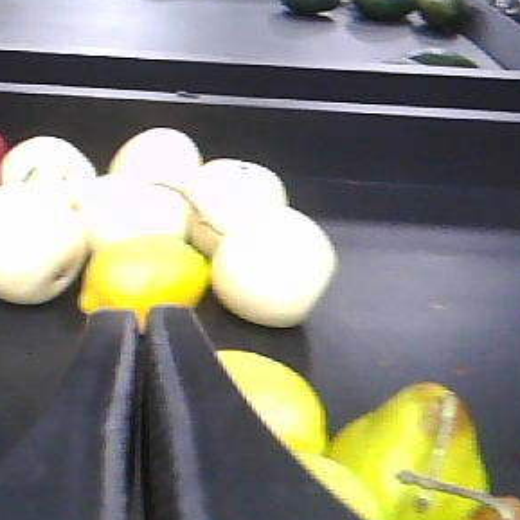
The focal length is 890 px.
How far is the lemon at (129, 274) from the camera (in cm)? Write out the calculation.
Actual span ≈ 7.9 cm
Endpoints: (89, 263), (203, 294)
Span in the image = √((203 - 89)² + (294 - 263)²) = 118 px
Depth = focal length × actual span / span in the image = 890 × 7.9 / 118 = 59.6 cm
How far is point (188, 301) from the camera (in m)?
0.586
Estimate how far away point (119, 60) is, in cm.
90.7
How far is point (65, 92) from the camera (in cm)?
81.6
